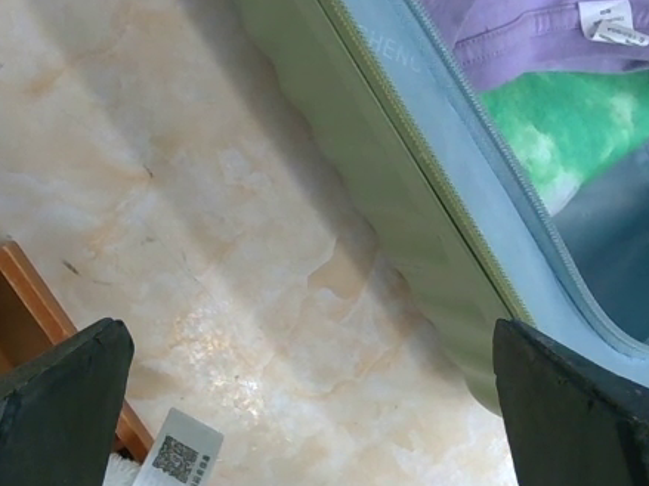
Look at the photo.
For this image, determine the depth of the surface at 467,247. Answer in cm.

22.3

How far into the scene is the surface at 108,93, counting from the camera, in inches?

11.3

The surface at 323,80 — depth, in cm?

24.9

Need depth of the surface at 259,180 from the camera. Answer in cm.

31.6

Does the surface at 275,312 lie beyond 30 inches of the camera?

no

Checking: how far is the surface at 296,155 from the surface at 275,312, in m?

0.079

